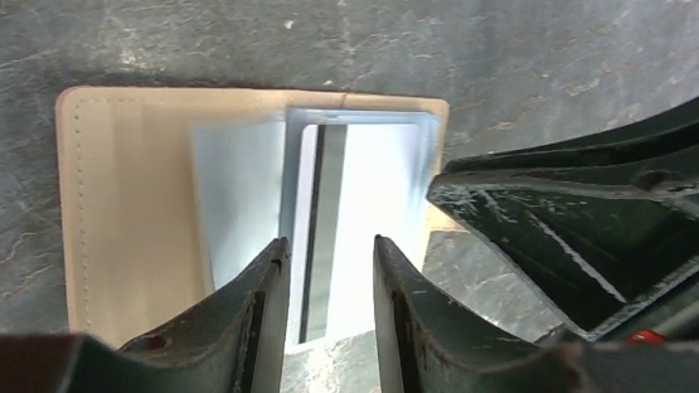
Operator: How far is the beige cover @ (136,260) from me, looking through this camera?
Robot: roughly 15.4 centimetres
Operator: Looking at this frame, should the TCP go left to align with the beige cover?
Robot: yes
